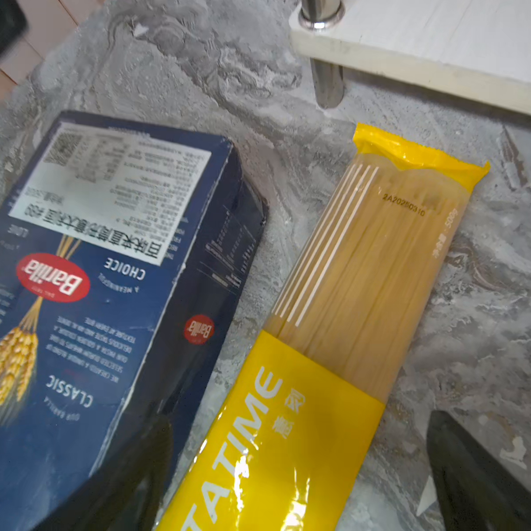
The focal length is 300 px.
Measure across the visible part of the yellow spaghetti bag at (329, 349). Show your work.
Actual size ≈ 7.6 cm
Endpoints: (267, 318), (393, 381)
Size in pixels = √((393 - 267)² + (381 - 318)²) = 141 px
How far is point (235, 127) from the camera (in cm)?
26.7
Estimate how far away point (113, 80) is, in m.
0.326
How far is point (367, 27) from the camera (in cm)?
18.5
